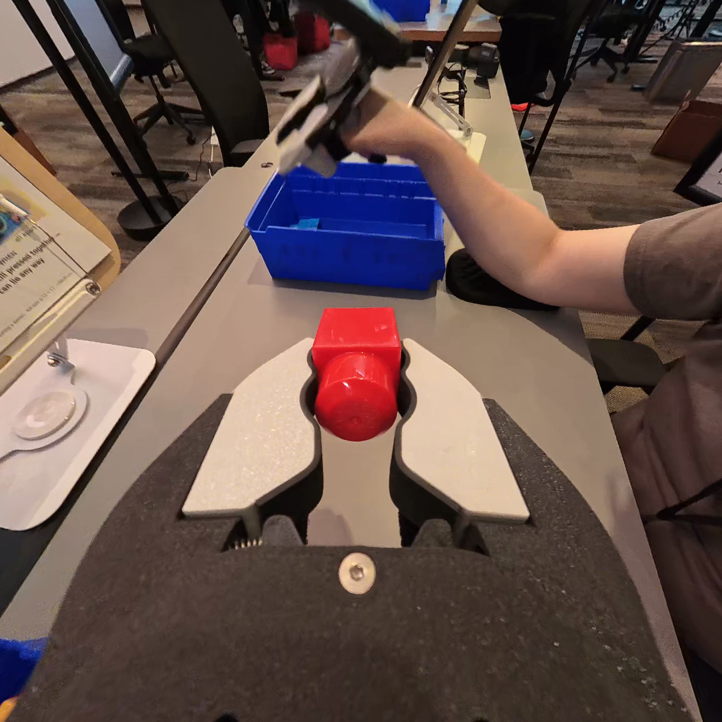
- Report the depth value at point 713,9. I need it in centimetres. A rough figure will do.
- about 273 cm
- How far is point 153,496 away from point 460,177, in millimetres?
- about 438 mm
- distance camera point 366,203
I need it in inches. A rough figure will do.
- about 23 in
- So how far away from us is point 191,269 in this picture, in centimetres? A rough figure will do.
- about 53 cm
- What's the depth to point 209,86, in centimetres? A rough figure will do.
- about 104 cm
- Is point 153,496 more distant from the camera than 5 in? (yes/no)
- no
